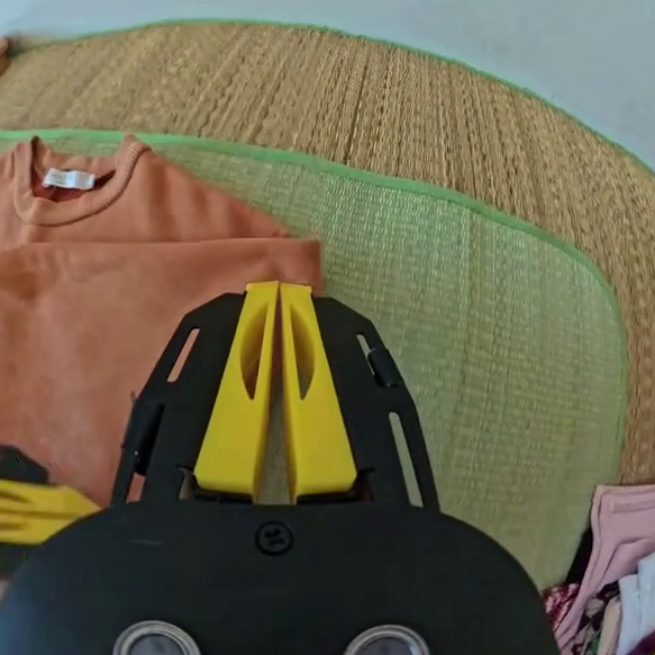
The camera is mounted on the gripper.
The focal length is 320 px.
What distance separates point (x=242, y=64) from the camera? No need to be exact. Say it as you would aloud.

eleven inches

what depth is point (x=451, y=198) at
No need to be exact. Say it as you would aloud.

ten inches

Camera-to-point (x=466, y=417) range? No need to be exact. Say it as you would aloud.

nine inches

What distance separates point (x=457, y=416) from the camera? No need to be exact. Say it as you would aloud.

nine inches

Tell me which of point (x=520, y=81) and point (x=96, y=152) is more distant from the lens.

point (x=520, y=81)

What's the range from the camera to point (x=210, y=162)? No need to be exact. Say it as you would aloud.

ten inches

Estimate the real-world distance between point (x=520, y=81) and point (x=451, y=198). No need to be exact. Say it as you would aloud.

twelve inches

